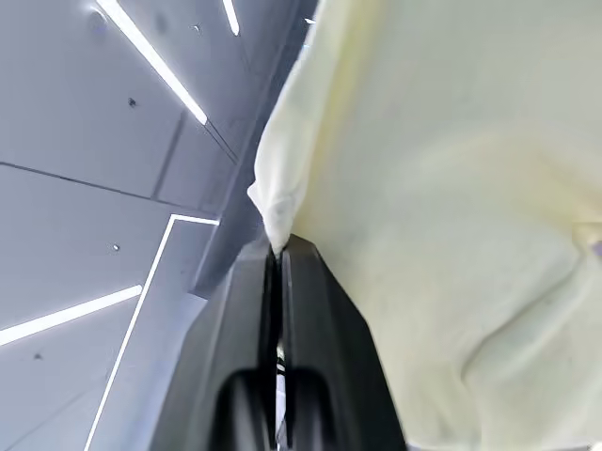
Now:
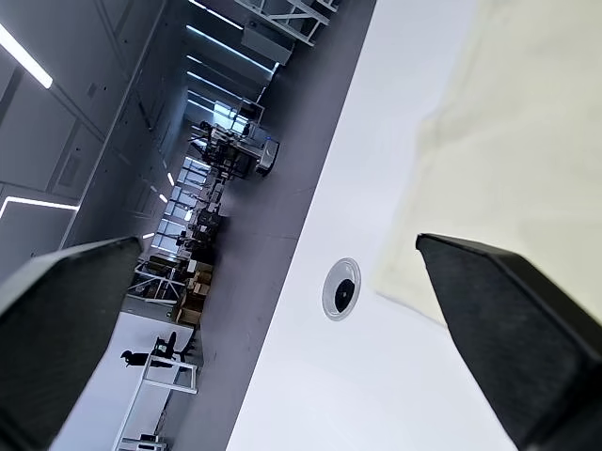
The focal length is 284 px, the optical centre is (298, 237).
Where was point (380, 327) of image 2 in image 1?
out of view
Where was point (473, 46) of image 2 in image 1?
out of view
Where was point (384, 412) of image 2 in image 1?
out of view
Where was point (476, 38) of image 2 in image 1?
out of view
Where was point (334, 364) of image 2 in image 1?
out of view
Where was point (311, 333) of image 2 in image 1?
out of view
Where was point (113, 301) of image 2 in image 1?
on the gripper
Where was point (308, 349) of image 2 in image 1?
out of view
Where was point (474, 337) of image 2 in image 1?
on the gripper
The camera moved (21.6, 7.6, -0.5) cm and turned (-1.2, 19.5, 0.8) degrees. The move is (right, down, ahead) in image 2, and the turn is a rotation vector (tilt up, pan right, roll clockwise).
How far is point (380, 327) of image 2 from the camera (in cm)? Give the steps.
Same point in image 1: out of view, so can't triangulate
Estimated depth ≈ 22.3 cm
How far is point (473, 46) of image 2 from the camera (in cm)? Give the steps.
Same point in image 1: out of view, so can't triangulate
Estimated depth ≈ 23.9 cm
